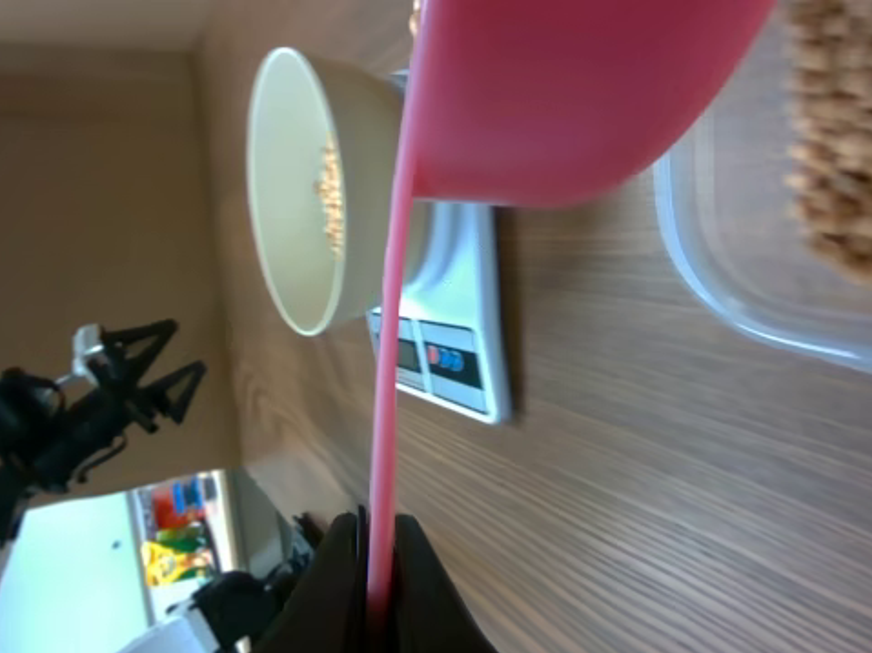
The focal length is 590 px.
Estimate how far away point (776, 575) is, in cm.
22.4
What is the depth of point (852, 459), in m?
0.20
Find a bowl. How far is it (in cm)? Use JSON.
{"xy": [324, 106], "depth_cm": 28.2}
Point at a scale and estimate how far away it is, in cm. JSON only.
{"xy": [450, 361], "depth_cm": 37.9}
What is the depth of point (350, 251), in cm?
29.3
